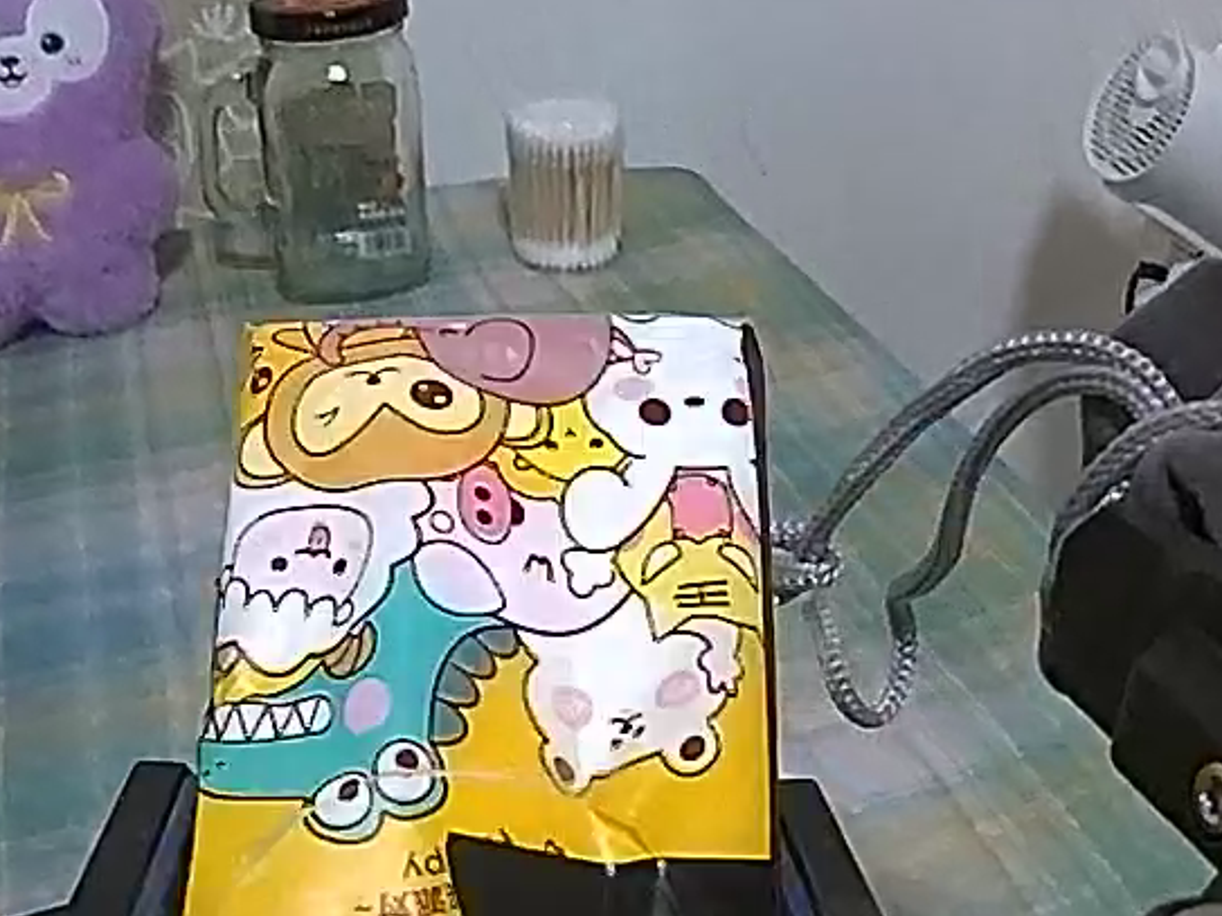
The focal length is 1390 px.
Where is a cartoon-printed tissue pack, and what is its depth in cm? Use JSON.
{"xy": [478, 876], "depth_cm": 10.0}
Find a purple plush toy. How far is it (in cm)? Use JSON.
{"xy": [3, 73], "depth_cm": 58.4}
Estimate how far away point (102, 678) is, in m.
0.428
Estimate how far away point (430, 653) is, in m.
0.111
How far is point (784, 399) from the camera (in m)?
0.552
